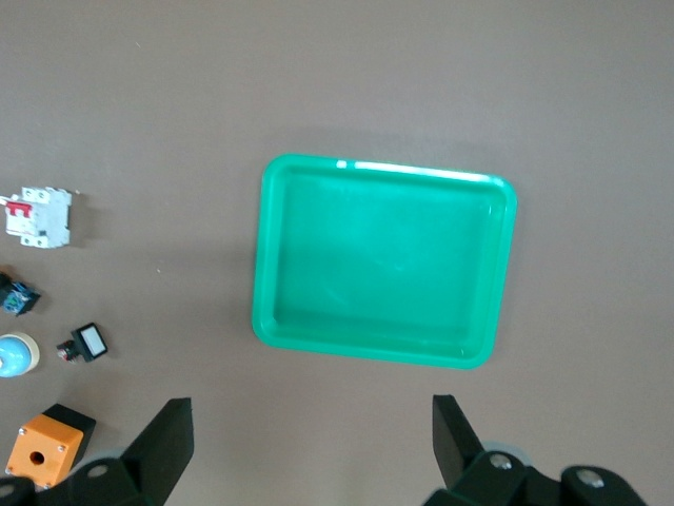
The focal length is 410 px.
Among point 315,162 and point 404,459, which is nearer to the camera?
point 315,162

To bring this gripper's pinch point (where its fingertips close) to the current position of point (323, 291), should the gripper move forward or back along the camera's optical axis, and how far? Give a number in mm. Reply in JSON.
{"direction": "forward", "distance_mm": 414}

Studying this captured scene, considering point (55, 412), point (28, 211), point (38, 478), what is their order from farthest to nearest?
point (55, 412)
point (38, 478)
point (28, 211)

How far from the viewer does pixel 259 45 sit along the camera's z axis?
20.99 inches

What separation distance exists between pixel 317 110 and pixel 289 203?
13.1 centimetres

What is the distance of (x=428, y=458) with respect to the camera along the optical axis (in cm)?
60.7

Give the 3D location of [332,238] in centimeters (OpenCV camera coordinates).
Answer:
(-1.0, -2.2, 56.7)

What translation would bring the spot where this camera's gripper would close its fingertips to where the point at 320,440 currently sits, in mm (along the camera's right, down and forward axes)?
(-17, 219, 447)

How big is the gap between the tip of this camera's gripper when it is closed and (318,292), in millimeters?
416

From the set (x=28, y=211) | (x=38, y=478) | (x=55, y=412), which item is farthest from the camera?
(x=55, y=412)

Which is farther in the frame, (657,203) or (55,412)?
(55,412)

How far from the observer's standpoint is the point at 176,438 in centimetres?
13.4

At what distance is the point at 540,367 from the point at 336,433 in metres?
0.31

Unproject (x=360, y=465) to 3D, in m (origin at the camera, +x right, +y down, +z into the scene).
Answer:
(0.032, 0.319, 0.614)

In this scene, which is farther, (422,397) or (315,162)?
(422,397)

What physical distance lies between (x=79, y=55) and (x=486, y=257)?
0.61 metres

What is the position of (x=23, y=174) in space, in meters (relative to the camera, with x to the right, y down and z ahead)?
(-0.450, -0.114, 0.575)

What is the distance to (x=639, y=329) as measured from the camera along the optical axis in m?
0.56

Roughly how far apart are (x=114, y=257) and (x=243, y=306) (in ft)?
0.66

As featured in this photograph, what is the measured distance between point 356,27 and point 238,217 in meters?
0.29

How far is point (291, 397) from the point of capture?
1.979 ft

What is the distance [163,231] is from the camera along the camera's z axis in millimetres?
576

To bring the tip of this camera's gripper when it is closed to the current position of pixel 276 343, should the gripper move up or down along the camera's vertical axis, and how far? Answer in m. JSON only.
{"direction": "down", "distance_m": 0.063}

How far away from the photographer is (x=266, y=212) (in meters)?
0.54

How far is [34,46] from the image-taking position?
1.797ft

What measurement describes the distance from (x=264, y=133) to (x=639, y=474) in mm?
730

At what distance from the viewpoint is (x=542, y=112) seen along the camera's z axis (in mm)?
528
